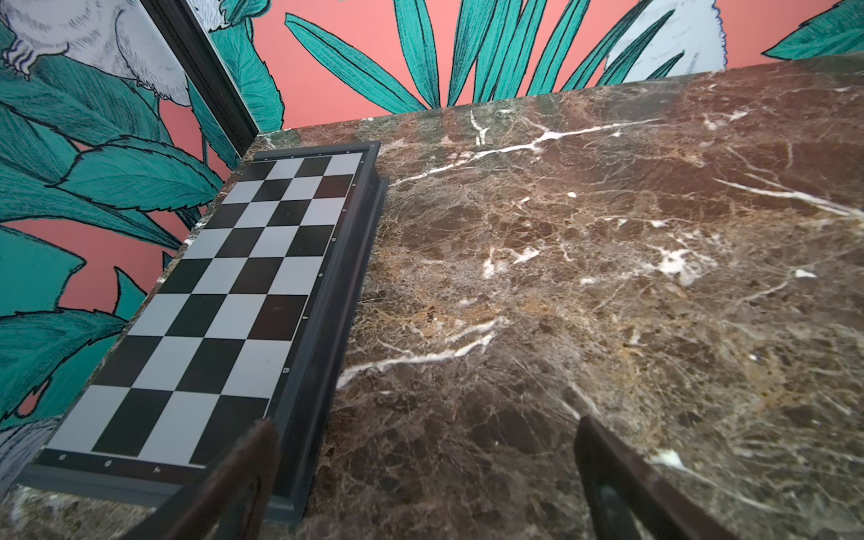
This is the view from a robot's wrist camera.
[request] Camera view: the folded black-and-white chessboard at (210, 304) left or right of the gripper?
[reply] Left!
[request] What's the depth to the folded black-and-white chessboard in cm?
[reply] I'd estimate 18.6 centimetres.
